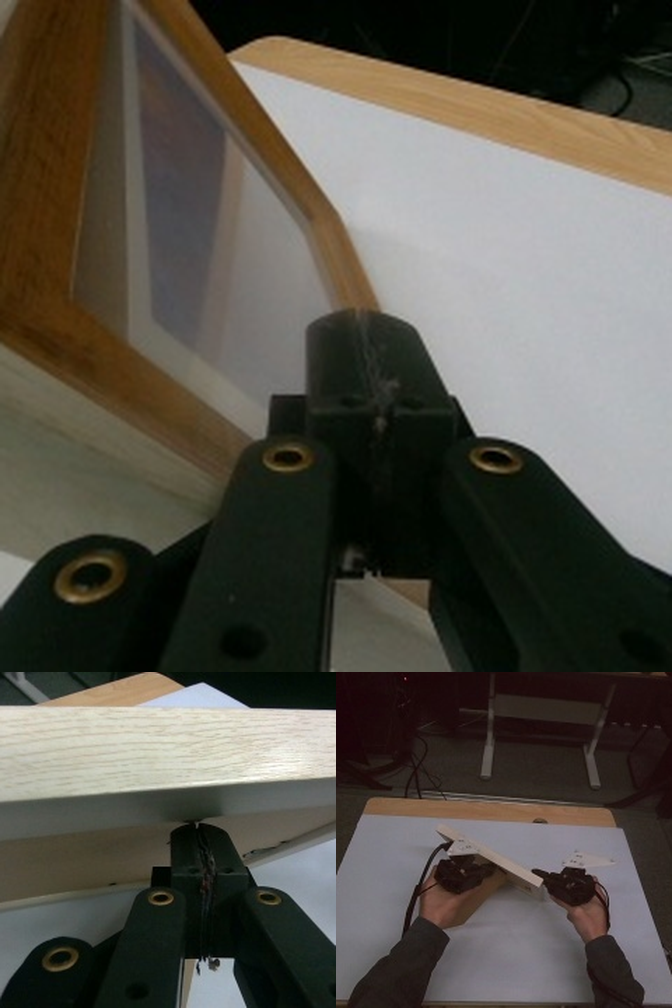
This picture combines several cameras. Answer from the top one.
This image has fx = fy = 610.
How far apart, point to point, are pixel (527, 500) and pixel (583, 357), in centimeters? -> 22.1
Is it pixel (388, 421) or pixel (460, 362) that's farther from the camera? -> pixel (460, 362)
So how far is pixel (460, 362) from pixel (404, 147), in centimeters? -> 19.3
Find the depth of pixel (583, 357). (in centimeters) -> 27.0
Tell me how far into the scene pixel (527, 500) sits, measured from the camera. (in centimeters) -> 6.6
